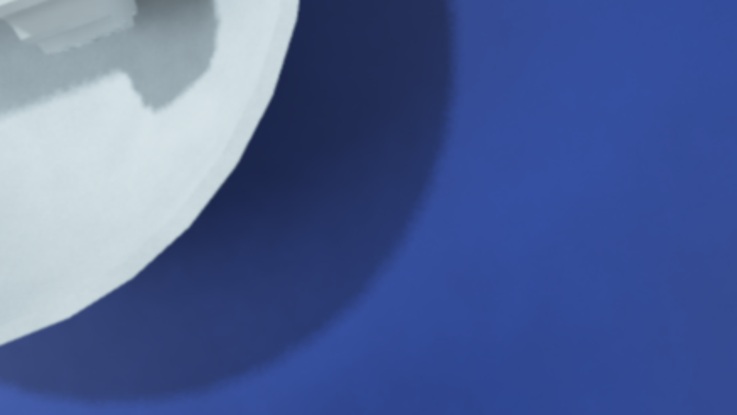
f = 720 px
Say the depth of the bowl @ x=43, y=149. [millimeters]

160 millimeters

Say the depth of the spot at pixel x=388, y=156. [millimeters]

164 millimeters

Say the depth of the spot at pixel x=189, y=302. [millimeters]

168 millimeters

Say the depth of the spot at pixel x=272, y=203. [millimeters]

165 millimeters

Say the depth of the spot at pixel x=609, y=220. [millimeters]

165 millimeters

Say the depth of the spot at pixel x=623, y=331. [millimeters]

167 millimeters

